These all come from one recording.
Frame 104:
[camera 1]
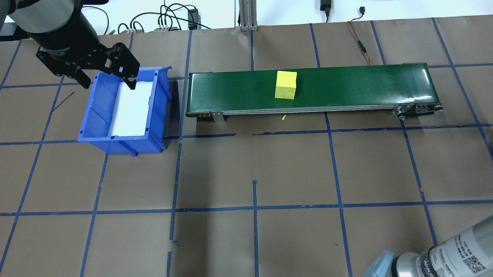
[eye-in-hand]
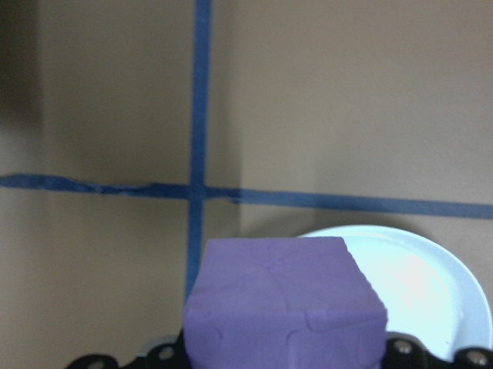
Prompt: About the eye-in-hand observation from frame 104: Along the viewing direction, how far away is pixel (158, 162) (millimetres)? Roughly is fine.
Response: It's roughly 234 millimetres from the lens.

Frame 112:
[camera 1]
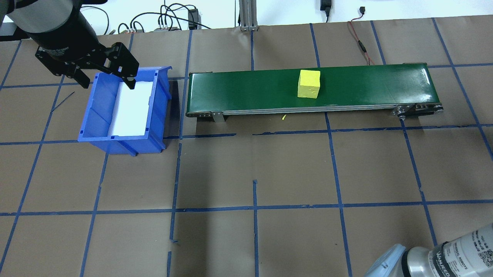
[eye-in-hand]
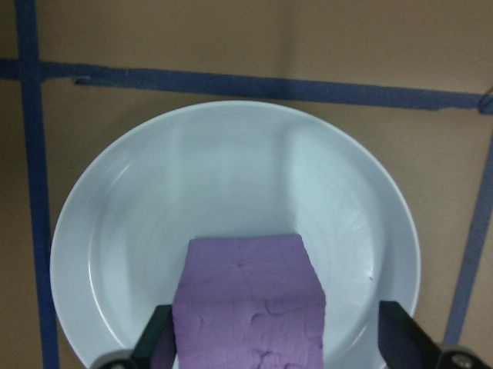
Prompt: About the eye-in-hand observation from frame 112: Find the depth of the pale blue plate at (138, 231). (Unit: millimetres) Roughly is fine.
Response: Depth: 197 millimetres.

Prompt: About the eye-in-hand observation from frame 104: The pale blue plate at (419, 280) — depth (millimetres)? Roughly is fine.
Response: Somewhere near 246 millimetres.

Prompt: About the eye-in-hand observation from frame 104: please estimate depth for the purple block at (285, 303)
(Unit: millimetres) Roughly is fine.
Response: 118 millimetres or so.

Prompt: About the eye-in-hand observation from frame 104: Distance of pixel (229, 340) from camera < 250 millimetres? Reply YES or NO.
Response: YES

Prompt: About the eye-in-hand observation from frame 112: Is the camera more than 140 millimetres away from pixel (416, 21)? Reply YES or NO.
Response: YES

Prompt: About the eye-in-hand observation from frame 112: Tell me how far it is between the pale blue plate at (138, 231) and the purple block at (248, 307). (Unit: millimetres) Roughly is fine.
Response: I'd say 84 millimetres.

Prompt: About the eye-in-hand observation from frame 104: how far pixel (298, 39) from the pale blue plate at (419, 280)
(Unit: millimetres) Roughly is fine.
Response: I'd say 181 millimetres.

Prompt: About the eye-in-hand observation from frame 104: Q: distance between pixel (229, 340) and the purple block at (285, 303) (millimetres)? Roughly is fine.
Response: Just about 21 millimetres.

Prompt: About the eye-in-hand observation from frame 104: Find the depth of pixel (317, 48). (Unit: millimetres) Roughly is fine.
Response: Its depth is about 220 millimetres.

